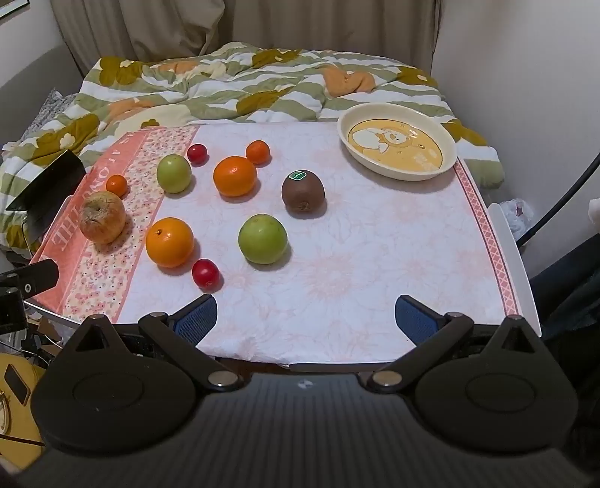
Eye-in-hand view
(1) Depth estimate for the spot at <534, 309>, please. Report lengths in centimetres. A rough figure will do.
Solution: 22 centimetres.
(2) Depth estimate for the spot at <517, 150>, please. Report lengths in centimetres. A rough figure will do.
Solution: 70 centimetres.
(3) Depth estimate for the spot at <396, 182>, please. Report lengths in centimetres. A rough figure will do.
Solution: 39 centimetres.
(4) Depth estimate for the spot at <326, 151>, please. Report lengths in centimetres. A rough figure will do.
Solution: 43 centimetres.
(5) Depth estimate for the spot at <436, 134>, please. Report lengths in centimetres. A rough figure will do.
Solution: 44 centimetres.
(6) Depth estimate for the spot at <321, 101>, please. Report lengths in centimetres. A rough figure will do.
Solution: 87 centimetres.
